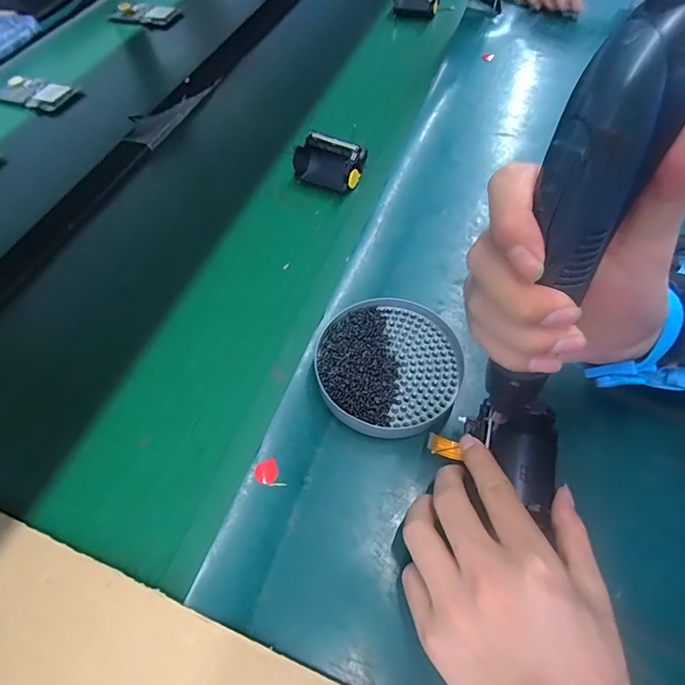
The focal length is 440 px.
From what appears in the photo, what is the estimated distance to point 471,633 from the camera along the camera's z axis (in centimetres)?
21.7

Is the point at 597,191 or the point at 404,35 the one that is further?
the point at 404,35

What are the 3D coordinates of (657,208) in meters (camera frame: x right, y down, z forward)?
(0.122, -0.052, 0.172)

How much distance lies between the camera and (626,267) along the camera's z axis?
0.192 m

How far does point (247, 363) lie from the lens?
1.240ft

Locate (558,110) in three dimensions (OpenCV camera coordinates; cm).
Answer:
(26.9, -28.8, 55.2)

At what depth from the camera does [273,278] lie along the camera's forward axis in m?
0.434

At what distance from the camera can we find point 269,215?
0.481m

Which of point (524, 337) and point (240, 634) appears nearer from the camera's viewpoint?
point (524, 337)

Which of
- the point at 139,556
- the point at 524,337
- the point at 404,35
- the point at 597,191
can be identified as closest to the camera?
the point at 597,191

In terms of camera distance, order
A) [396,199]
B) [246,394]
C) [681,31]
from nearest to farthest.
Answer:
[681,31]
[246,394]
[396,199]

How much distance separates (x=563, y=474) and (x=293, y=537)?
7.83 inches

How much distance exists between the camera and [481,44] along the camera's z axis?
63.9 cm

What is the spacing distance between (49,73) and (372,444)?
0.934 metres

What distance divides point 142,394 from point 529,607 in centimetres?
31.0

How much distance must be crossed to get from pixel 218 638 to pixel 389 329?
0.791 ft

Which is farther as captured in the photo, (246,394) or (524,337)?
(246,394)

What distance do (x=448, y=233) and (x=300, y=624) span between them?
35.3 centimetres

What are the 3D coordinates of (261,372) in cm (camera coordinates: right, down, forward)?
(-6.8, 2.5, 37.3)

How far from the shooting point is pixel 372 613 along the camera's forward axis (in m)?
0.273

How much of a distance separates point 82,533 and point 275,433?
14.5 centimetres

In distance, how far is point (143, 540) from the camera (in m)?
0.301

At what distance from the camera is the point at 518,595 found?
0.213 meters
